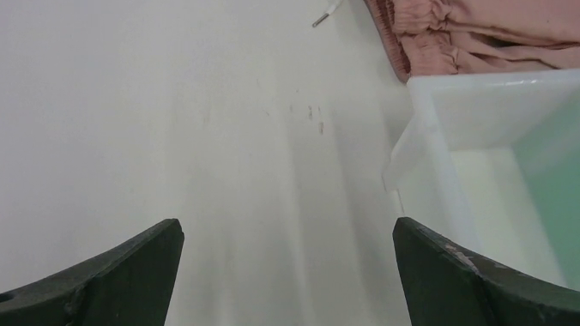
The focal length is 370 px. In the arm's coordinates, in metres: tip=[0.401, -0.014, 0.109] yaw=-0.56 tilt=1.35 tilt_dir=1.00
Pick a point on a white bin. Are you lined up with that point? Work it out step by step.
White bin: pixel (517, 172)
Spot straight below the gripper: (285, 277)
Gap right in the picture ≈ 0.174 m
Gap up in the picture ≈ 0.078 m
Picture right, in the arm's axes = (cos(yaw), sin(yaw)) = (cos(-0.56), sin(-0.56)) = (0.847, -0.531)
Picture up, in the arm's axes = (-sin(yaw), cos(yaw)) = (0.531, 0.847)
Move = gap right × picture right + gap up × picture up = 0.174 × (0.847, -0.531) + 0.078 × (0.531, 0.847) = (0.189, -0.026) m
New position = tip + move = (0.401, -0.014) + (0.189, -0.026) = (0.590, -0.040) m
Distance to move = √(0.189² + (-0.026)²) = 0.191 m
Lined up (within 0.02 m)? 0.191 ≥ 0.02, so no
